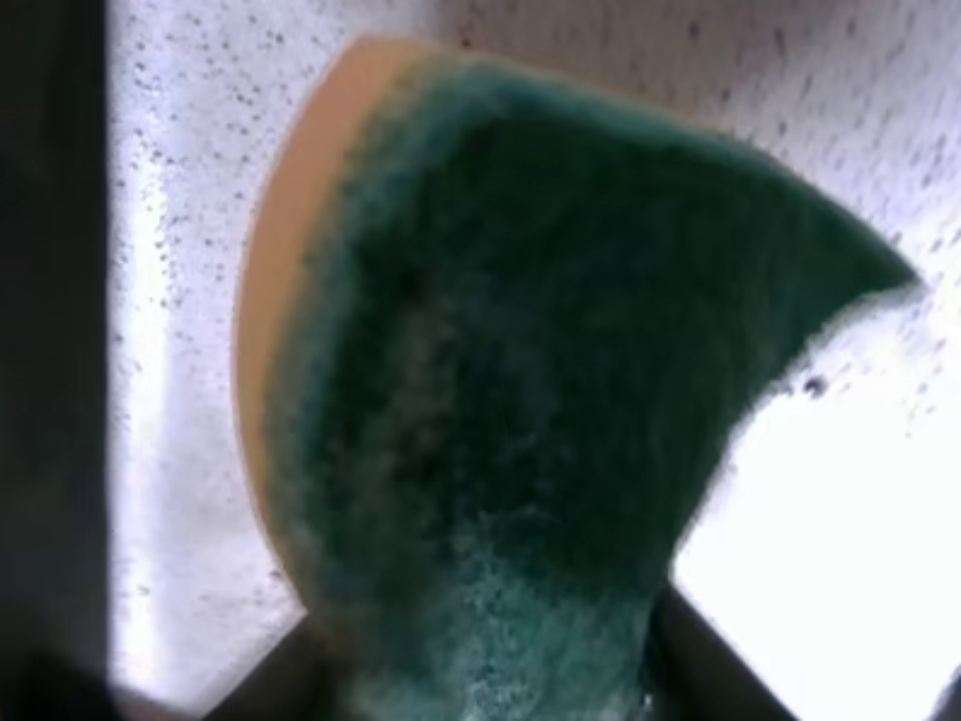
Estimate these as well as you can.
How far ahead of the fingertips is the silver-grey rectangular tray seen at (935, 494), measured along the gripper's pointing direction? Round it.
Projected onto the approach axis, the distance from the fingertips to the silver-grey rectangular tray seen at (935, 494) comes to 0.04m.
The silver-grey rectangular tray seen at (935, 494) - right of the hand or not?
yes
